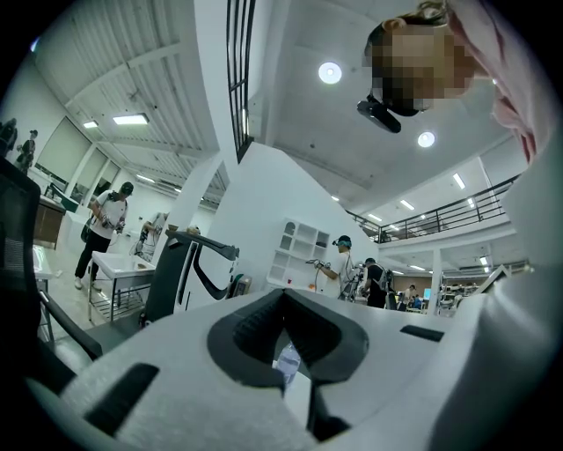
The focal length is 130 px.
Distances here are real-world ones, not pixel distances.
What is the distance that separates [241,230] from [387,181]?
6769mm

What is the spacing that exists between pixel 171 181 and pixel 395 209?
1024.4cm

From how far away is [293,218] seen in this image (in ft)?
8.586

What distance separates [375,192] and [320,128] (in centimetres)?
435.4

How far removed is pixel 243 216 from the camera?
97.45 inches

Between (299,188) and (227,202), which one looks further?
(299,188)

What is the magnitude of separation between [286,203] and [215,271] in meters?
1.970

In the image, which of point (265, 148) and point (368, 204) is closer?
point (265, 148)

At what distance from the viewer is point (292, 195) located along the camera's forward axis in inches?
108.28

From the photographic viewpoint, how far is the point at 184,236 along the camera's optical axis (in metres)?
1.010

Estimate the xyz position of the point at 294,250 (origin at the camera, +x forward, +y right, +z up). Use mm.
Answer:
(2357, 245, -478)

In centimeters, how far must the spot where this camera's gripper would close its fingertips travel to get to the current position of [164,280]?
131.0

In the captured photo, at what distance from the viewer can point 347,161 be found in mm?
5243

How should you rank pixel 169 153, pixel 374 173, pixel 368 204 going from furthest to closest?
pixel 368 204, pixel 374 173, pixel 169 153

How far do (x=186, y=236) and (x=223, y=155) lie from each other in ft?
4.964

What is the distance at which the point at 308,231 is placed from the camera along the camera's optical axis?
2510 mm

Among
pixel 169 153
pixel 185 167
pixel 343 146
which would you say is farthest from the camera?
pixel 343 146

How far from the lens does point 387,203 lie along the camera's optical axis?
5914mm

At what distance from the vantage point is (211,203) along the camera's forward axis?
15.045 ft

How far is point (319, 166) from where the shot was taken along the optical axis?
6014 mm

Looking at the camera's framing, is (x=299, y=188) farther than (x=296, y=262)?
Yes

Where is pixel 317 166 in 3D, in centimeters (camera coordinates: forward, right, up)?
(607.9, 178.6, 281.2)

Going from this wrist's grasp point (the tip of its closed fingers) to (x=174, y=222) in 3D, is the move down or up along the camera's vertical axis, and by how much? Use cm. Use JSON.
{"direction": "up", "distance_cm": 7.5}

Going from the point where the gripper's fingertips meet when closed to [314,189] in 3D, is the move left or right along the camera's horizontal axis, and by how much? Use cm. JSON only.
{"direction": "right", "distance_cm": 76.1}

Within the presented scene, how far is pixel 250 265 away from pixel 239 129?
108.68 inches

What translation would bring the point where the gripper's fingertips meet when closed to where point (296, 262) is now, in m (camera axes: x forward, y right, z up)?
(2.275, 0.291, -0.648)

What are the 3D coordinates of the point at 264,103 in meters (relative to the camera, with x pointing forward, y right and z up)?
(3.074, -0.479, 3.544)
